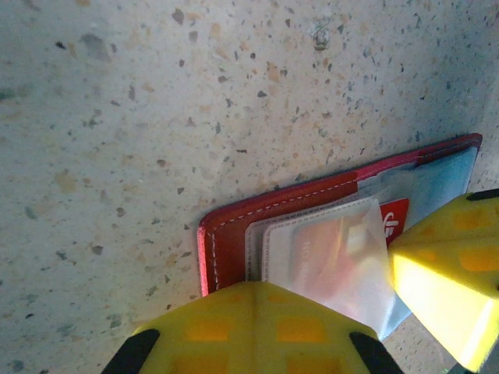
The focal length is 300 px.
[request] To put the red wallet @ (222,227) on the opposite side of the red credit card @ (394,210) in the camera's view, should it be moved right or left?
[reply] right
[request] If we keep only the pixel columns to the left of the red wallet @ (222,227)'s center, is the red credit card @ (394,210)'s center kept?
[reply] no
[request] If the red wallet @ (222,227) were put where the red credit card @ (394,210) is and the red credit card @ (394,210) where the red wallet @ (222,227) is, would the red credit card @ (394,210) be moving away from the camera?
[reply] no
